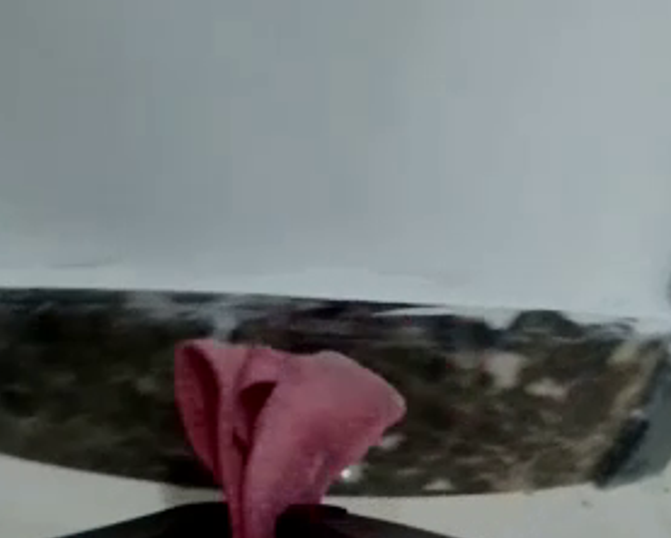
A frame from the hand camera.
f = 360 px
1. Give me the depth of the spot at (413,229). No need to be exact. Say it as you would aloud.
One hundred thirty-seven millimetres
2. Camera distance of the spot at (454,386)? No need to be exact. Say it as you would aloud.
One hundred fifty-four millimetres
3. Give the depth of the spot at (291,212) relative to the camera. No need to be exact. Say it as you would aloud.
One hundred twenty-nine millimetres
